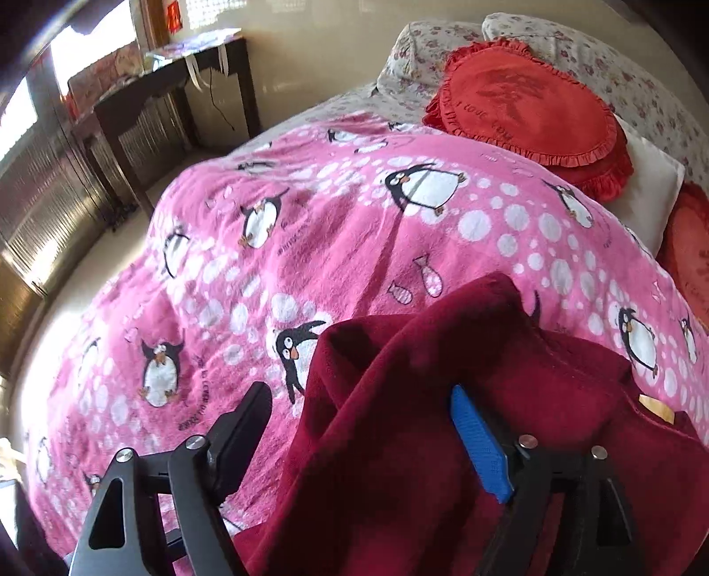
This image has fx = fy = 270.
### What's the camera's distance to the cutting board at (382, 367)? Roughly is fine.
I don't see a cutting board.

